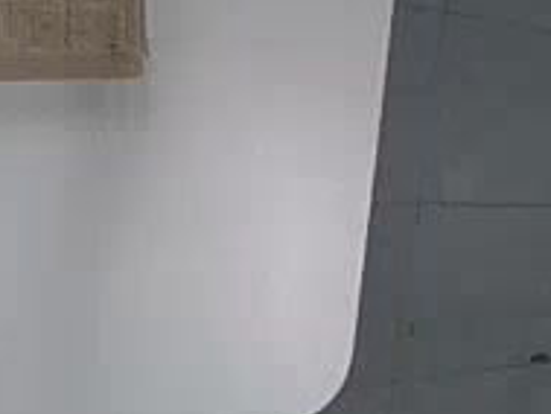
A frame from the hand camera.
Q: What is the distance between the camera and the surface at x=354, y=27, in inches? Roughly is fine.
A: 13 inches.
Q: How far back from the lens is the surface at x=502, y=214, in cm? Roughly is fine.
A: 159 centimetres.
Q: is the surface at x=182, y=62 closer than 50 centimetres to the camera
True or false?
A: True.
